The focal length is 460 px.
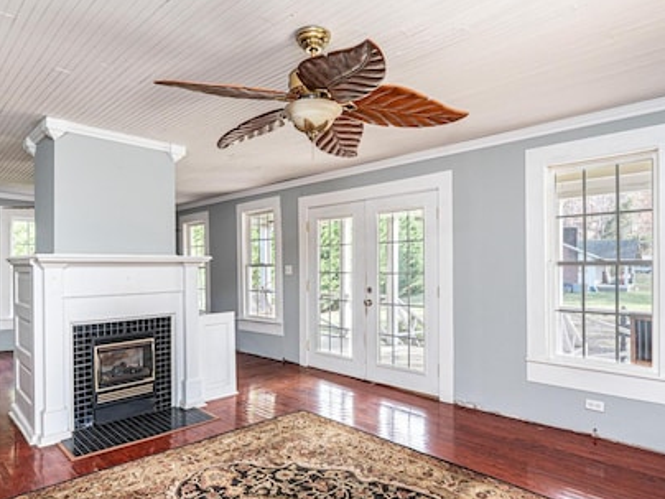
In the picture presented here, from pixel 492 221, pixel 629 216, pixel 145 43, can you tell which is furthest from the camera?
pixel 492 221

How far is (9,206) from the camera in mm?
6634

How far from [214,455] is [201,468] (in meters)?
0.21

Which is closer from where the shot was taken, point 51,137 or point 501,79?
point 501,79

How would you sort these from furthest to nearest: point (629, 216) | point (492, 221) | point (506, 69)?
point (492, 221) > point (629, 216) > point (506, 69)

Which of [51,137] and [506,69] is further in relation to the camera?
[51,137]

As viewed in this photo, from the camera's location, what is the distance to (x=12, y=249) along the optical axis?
21.9 feet

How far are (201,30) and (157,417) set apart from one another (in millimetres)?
3090

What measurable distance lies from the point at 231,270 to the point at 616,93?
5252 mm

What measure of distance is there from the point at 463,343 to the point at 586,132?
2029 mm

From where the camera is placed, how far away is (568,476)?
2.84 metres

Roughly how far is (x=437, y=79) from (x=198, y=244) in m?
5.75

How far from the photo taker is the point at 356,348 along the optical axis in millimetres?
5213

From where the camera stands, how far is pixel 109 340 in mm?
3671

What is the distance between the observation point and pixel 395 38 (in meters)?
2.37

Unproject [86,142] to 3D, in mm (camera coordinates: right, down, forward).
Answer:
(-2017, -869, 3668)

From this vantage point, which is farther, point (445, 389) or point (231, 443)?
point (445, 389)

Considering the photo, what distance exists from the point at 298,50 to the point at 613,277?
9.31 feet

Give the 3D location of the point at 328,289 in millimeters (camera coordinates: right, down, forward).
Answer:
(-65, 492, 5575)

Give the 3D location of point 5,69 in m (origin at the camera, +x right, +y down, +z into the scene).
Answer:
(-1.91, -1.04, 2.61)

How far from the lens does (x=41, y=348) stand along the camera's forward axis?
328cm

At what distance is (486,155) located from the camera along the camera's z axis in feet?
13.7

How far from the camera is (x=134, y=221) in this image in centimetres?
394
